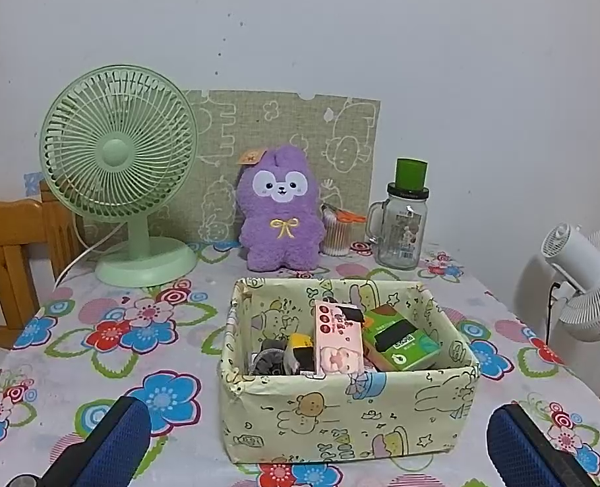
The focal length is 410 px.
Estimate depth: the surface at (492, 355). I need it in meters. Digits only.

0.45

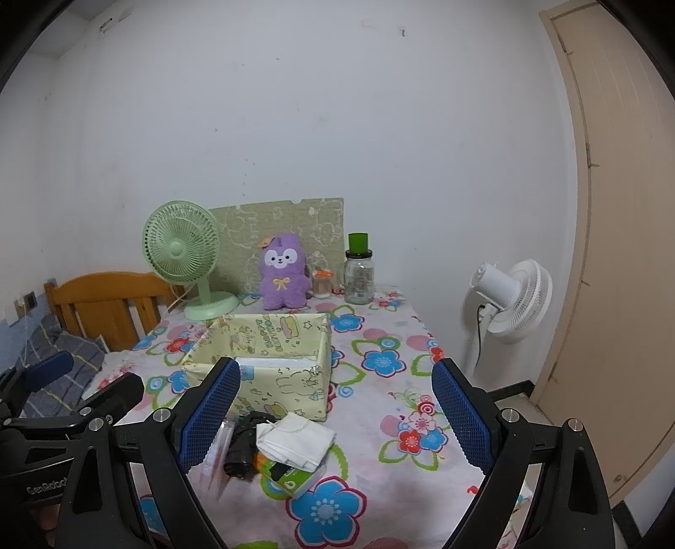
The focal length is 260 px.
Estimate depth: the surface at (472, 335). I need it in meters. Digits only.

0.93

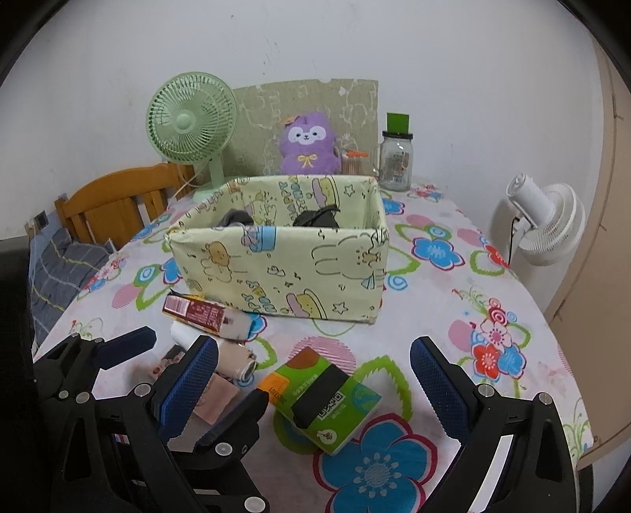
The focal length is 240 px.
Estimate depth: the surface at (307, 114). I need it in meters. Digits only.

0.55

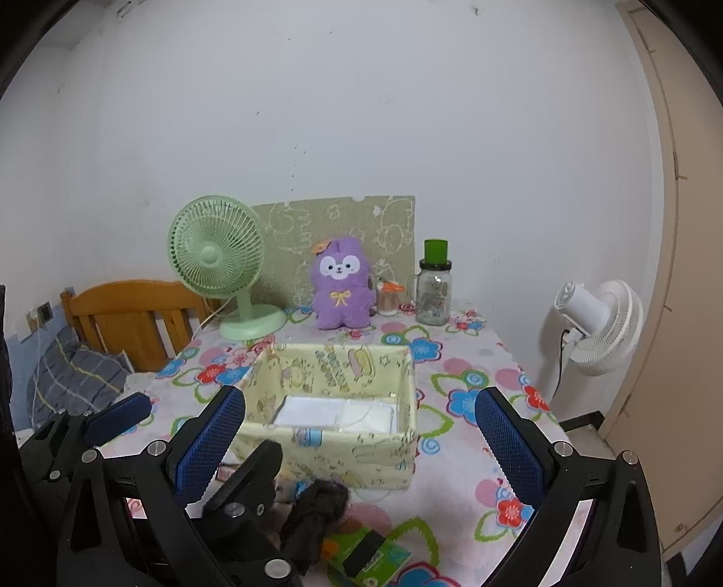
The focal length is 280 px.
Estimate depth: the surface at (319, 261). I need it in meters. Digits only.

0.64

